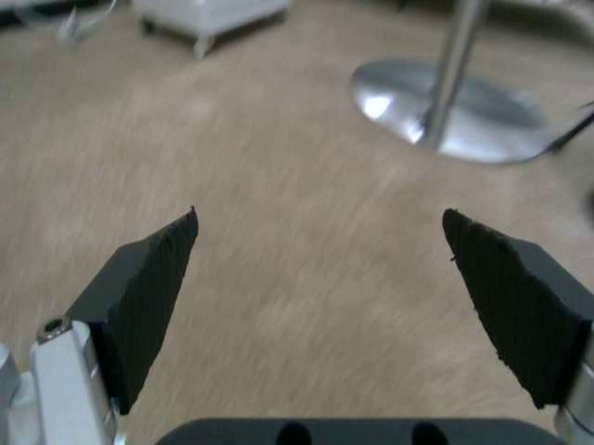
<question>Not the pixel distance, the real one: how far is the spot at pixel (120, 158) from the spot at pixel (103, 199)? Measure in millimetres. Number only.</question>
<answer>104</answer>
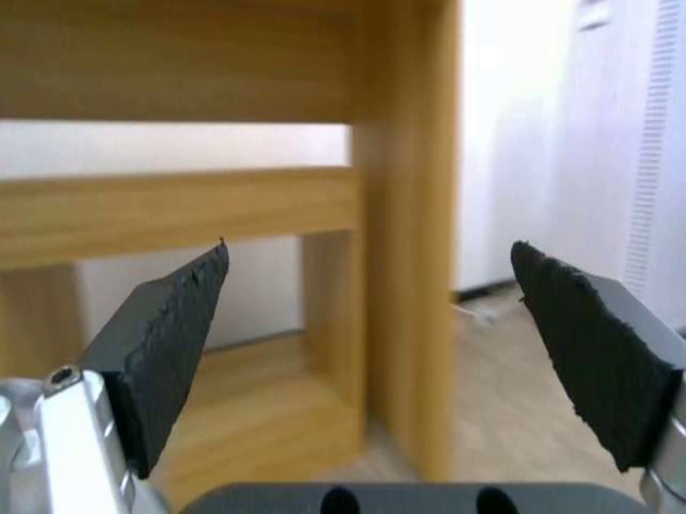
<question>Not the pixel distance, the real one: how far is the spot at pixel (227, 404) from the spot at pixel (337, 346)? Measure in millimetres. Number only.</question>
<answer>266</answer>
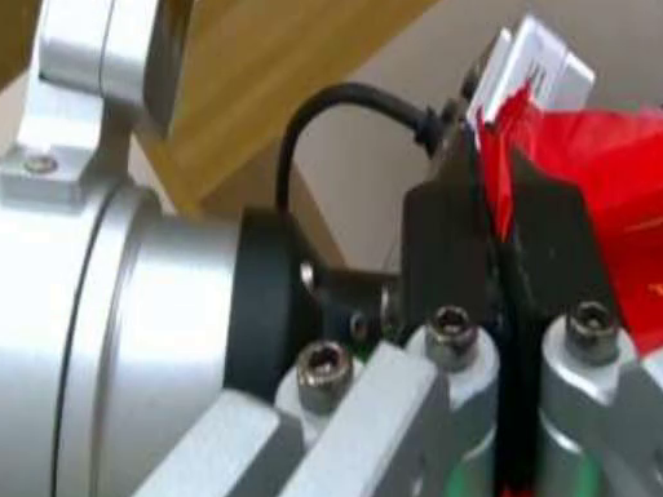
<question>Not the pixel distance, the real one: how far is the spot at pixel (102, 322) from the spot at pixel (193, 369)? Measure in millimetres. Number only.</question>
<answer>17</answer>
